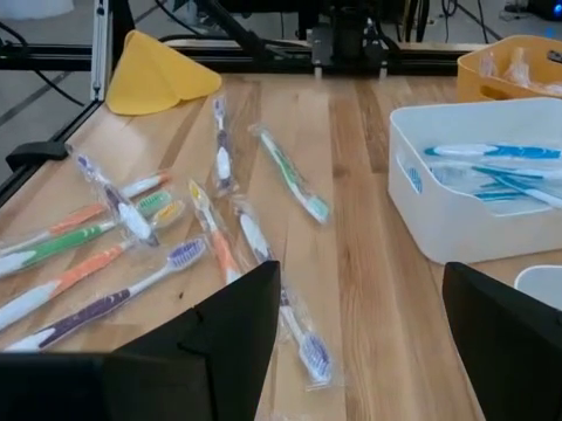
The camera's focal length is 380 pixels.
Would a leftward sideways sweep of the gripper, in the camera's view, be the direction that could clip the orange accent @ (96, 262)? -> yes
If this photo were flipped top-to-bottom, on which side of centre would the orange accent be: right or left? -> left
